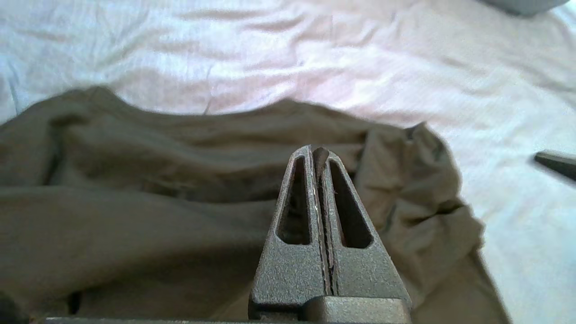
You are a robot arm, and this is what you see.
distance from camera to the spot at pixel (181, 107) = 0.281 m
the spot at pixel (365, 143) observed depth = 0.311 m
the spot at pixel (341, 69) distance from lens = 0.371 m
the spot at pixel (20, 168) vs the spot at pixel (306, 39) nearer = the spot at pixel (20, 168)
